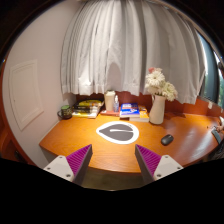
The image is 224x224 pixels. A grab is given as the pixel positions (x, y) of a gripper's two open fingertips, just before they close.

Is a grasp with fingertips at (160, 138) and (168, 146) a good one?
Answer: Yes

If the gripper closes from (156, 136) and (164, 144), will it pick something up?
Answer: No

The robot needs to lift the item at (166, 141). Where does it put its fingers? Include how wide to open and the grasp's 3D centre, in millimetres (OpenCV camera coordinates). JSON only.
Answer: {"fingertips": [[162, 136], [171, 144]], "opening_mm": 82, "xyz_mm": [329, 173, 428]}

